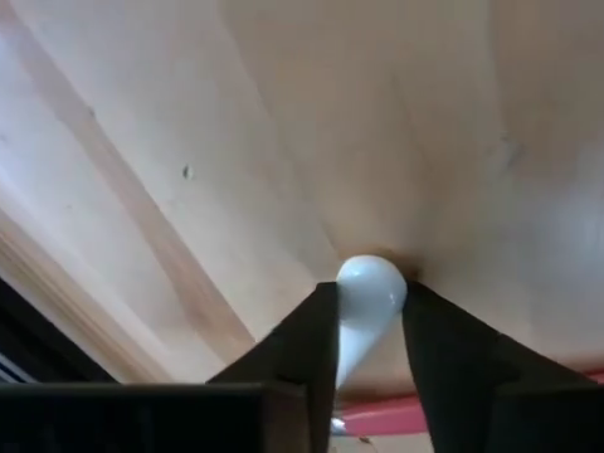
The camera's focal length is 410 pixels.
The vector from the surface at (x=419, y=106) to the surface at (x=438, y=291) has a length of two inches.
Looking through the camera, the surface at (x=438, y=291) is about four inches away.
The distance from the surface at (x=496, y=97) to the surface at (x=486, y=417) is two inches.
